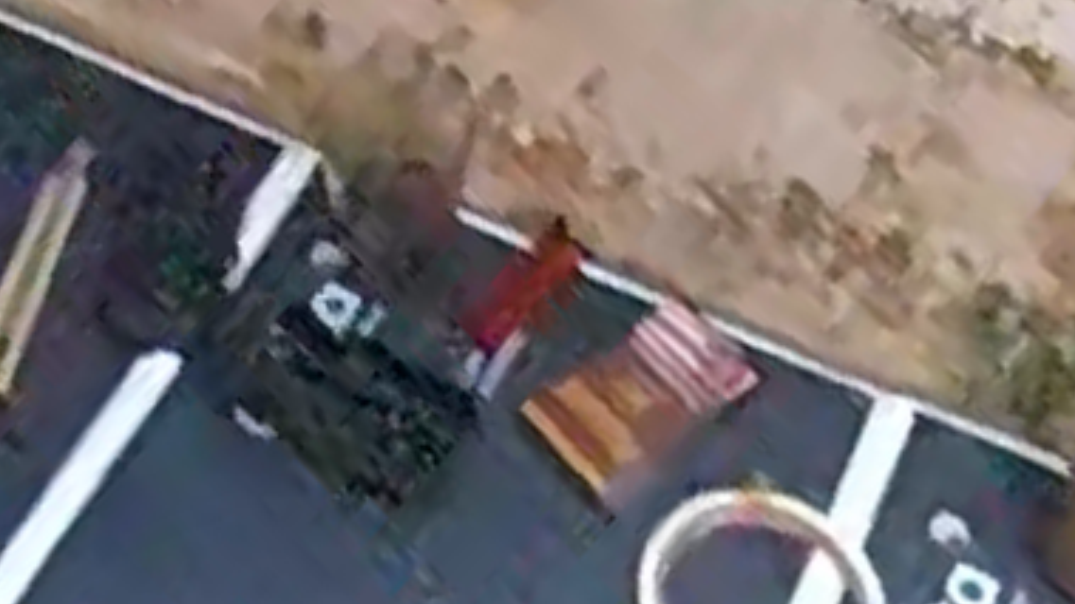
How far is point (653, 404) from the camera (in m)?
0.87
